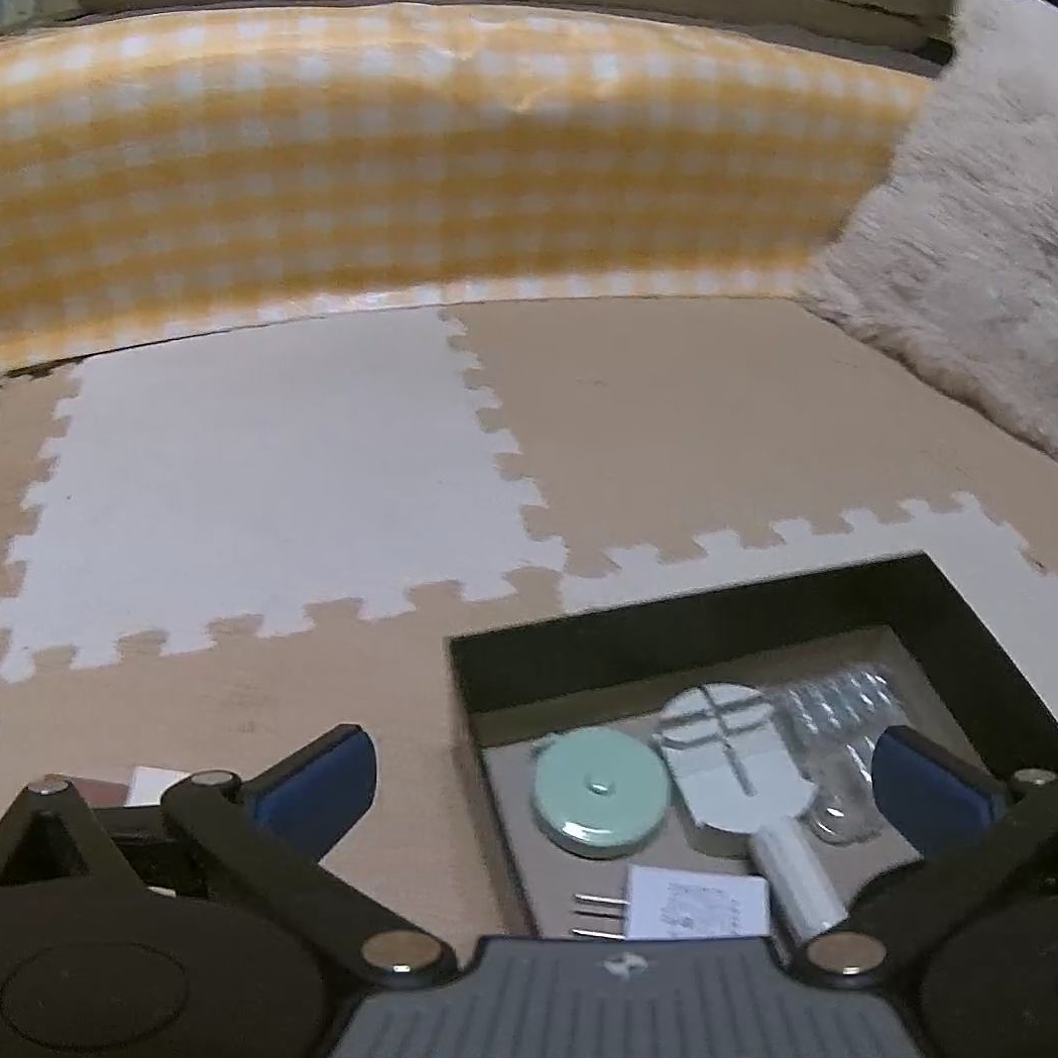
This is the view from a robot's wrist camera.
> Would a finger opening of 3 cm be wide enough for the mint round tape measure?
no
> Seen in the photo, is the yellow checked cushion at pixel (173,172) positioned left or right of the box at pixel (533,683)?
left
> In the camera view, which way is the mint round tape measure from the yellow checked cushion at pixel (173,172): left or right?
right
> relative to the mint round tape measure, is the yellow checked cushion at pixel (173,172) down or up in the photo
up
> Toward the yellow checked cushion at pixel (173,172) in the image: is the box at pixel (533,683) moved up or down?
up
